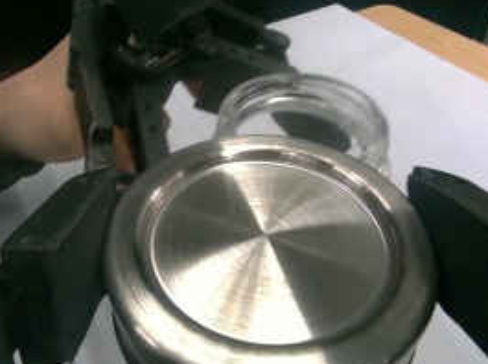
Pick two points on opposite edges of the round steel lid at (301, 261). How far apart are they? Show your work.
Physical span ≈ 6.4 cm
Endpoints: (105, 261), (431, 261)
Span in the image = 431 - 105 = 326 px
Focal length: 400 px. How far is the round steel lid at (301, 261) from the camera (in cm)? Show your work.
Depth = focal length * physical span / span in the image = 400 * 6.4 / 326 = 7.9 cm
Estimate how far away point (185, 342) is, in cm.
6.6
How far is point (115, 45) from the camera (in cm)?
16.1
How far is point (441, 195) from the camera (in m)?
0.081
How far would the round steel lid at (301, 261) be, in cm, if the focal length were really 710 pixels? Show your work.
Depth = focal length * physical span / span in the image = 710 * 6.4 / 326 = 13.9 cm
